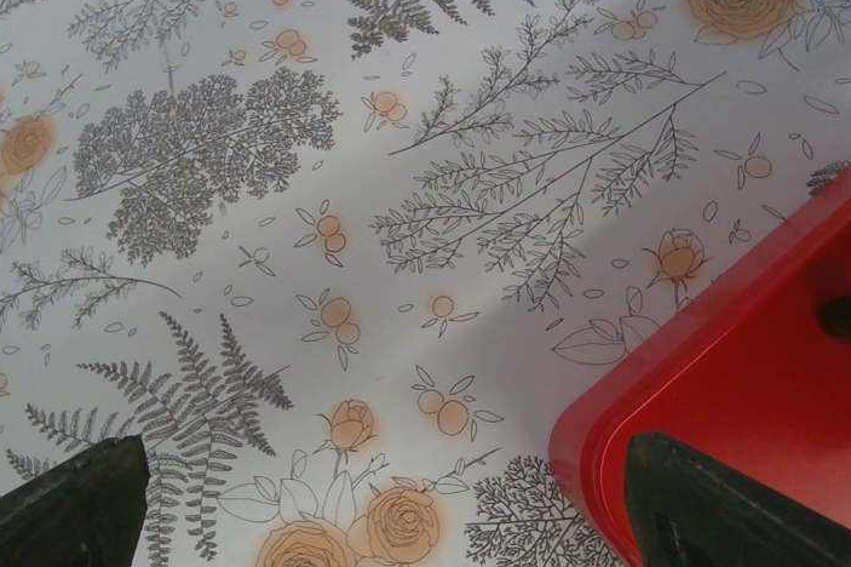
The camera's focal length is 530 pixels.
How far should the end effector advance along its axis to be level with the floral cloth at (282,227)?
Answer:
5.5 in
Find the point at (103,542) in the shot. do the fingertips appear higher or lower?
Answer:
higher
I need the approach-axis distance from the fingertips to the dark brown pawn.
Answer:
3.3 in
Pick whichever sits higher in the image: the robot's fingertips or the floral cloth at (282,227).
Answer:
the floral cloth at (282,227)
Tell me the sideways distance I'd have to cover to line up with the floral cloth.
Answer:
1.7 in to the left
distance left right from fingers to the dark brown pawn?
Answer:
6.3 in to the right
